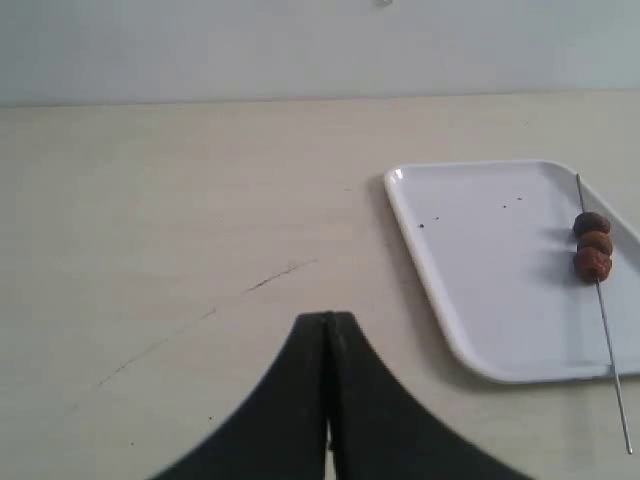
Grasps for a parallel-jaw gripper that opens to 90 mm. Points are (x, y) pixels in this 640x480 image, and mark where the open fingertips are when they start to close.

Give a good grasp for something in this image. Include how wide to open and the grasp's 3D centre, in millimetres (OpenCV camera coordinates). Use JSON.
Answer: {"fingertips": [[557, 255], [623, 274]], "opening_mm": 47, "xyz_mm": [212, 37, 387]}

